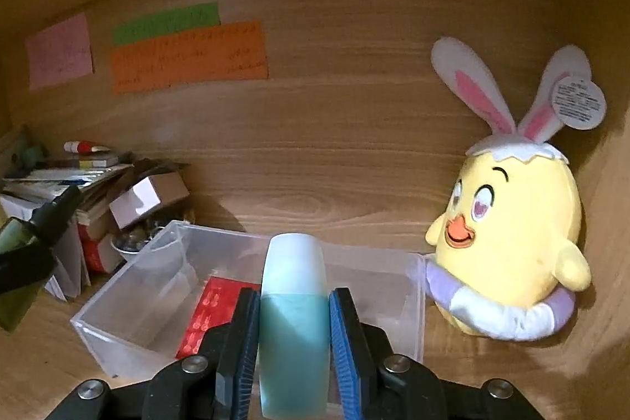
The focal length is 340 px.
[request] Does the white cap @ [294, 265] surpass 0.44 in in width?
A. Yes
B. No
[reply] A.
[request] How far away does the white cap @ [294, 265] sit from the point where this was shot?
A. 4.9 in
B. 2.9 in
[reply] A.
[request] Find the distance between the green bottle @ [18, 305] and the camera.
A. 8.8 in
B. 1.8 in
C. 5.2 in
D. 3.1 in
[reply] C.
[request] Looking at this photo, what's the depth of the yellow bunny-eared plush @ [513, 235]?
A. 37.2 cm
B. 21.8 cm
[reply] B.
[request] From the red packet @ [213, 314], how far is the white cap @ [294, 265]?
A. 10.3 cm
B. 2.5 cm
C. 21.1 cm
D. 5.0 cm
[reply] C.
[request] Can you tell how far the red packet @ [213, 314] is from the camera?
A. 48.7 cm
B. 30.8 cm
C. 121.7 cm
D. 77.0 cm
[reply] B.
